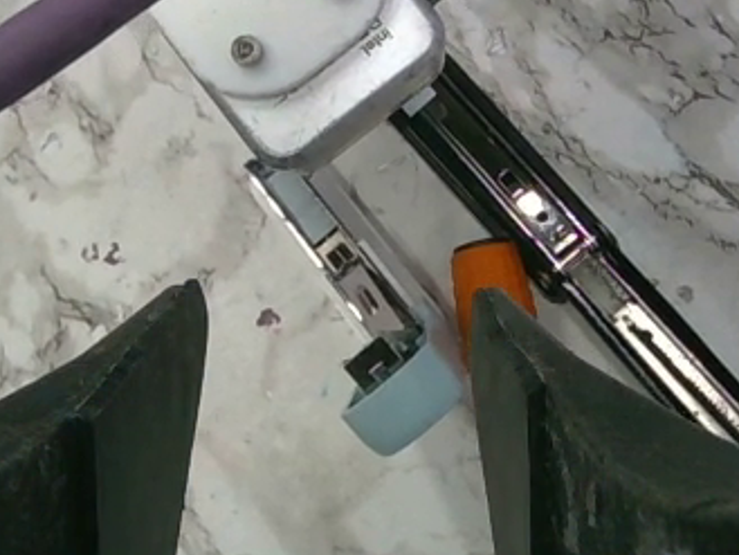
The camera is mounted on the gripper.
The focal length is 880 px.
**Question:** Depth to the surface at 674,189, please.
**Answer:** approximately 313 millimetres

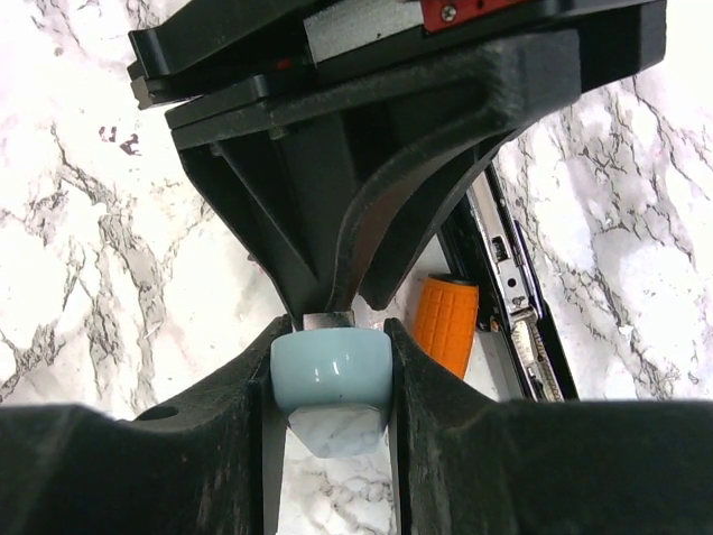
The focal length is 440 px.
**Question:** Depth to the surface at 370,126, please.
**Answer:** approximately 87 millimetres

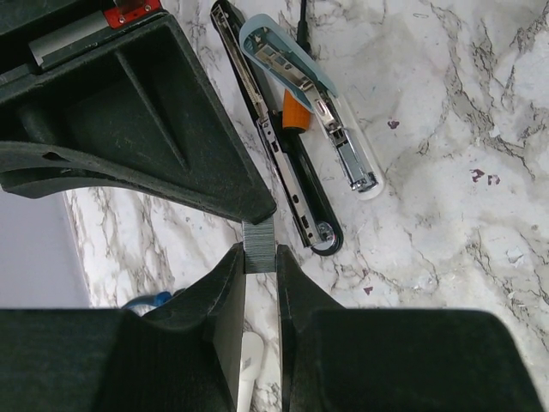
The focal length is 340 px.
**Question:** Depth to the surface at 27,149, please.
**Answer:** approximately 114 millimetres

